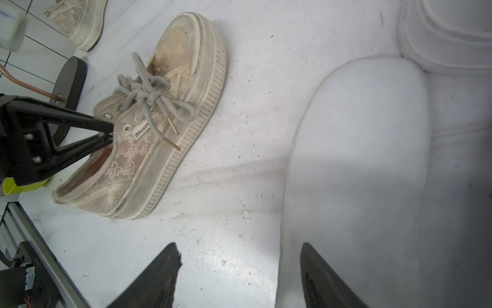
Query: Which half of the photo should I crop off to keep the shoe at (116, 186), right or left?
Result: Right.
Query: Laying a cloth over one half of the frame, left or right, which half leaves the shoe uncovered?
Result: Right.
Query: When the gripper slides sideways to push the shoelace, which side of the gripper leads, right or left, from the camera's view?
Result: Left.
